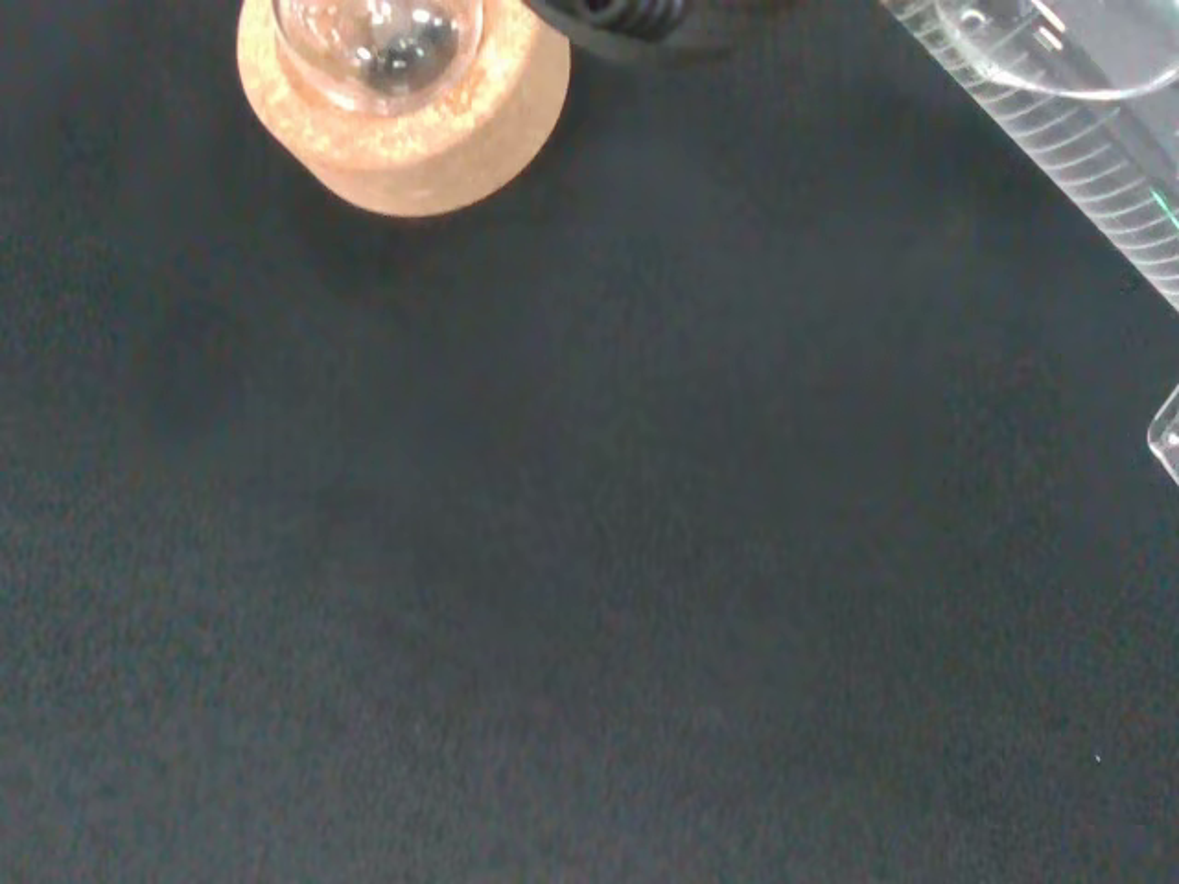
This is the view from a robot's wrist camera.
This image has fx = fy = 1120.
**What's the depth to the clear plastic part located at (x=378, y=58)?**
26.7 cm.

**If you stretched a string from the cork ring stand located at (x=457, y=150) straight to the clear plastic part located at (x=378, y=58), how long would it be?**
2.8 cm.

